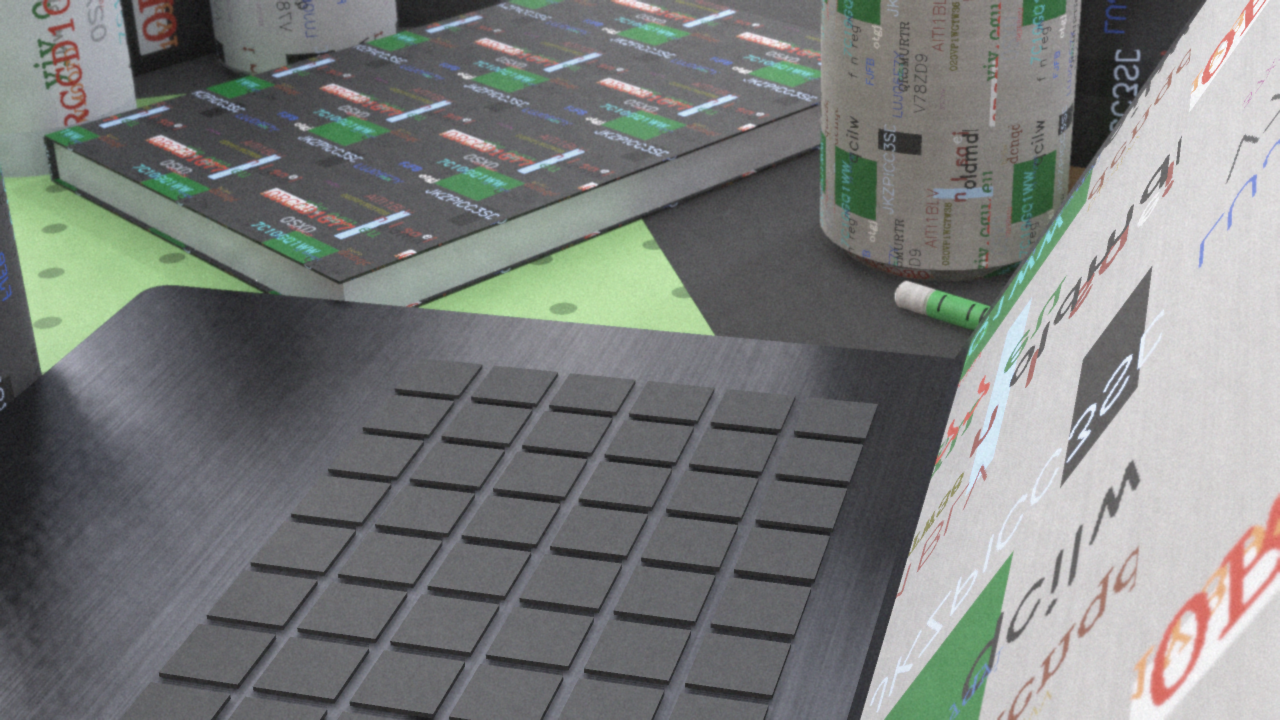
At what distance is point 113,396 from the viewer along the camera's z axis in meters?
0.459

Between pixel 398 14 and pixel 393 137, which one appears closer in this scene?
pixel 393 137

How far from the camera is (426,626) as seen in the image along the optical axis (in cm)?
36.9

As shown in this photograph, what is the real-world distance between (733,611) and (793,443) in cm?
6.6

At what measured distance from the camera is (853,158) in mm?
522

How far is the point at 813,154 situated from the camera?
2.028ft

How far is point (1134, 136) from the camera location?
1.288 feet

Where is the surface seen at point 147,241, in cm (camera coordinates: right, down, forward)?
(-14.4, -3.5, 57.2)

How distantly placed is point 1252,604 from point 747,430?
0.255m

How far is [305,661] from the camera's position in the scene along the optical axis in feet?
1.181

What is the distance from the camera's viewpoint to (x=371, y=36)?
69.6cm

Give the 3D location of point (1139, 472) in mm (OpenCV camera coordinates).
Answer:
(63, 14, 245)

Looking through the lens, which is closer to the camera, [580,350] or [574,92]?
[580,350]

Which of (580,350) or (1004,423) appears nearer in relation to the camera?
(1004,423)

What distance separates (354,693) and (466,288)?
19.9cm

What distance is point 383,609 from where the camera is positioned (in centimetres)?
37.4

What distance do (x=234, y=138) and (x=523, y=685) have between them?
29.9 cm
